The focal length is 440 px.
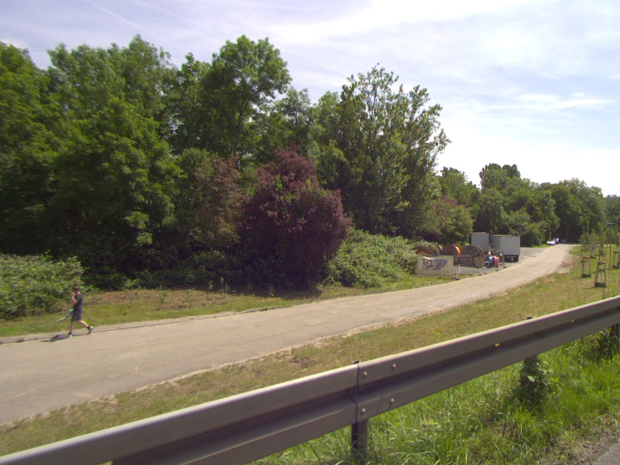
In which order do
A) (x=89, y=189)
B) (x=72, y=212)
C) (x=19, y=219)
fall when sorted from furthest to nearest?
(x=72, y=212), (x=19, y=219), (x=89, y=189)

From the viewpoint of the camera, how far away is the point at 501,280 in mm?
34531

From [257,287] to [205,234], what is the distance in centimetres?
504

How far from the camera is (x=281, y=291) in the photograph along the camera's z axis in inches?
1071

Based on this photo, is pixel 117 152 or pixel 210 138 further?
pixel 210 138

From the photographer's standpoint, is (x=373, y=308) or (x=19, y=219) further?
(x=19, y=219)

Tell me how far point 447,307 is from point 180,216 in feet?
60.7

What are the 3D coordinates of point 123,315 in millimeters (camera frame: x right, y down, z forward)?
(-7945, 3421, 19565)

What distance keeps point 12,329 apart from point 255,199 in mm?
13674

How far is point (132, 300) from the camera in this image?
22278 mm

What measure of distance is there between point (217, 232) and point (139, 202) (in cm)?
504

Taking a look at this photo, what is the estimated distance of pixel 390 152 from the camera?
1681 inches

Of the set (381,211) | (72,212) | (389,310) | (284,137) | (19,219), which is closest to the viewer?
(389,310)

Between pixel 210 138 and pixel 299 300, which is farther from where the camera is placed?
pixel 210 138

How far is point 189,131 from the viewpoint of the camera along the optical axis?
127 ft

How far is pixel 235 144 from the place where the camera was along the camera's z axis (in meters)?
40.2

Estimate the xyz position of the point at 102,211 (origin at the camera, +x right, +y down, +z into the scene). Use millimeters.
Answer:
(-11086, -1115, 24676)

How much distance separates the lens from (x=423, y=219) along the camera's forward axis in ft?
160

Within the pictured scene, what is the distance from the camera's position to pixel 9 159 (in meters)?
27.5

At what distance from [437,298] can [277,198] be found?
1130 cm

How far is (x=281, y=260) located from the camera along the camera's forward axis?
2742 centimetres

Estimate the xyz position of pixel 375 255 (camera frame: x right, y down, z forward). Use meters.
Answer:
(5.52, 1.90, 36.33)

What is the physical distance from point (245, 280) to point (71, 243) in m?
10.0
